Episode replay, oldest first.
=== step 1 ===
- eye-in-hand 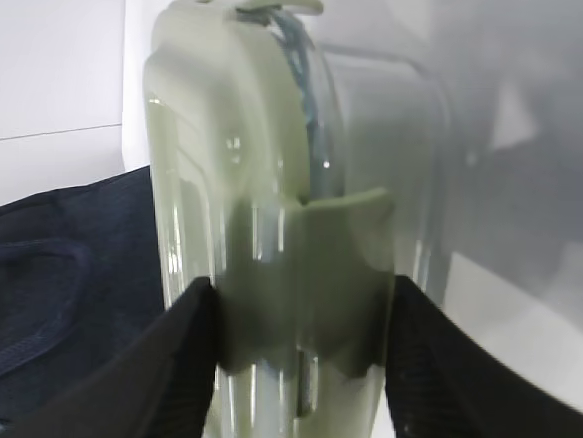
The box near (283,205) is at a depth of 8.0 cm.
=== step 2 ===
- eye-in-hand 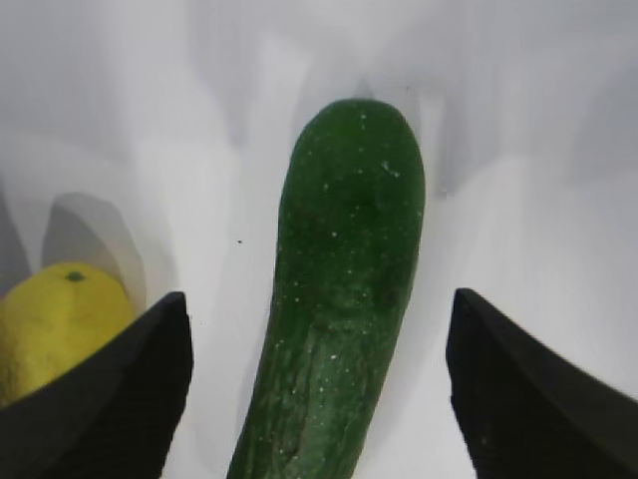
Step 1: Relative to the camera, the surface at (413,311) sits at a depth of 9.7 cm.
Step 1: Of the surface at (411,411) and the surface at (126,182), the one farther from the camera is the surface at (126,182).
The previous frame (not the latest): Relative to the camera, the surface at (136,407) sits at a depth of 6.9 cm.
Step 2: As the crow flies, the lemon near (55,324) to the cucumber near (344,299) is 10.2 cm.
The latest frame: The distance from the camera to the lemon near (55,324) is 16.7 cm.
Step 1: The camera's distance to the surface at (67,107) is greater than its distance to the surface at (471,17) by 64.6 cm.
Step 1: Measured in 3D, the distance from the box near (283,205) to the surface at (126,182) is 44.3 cm.
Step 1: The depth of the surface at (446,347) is 8.5 cm.
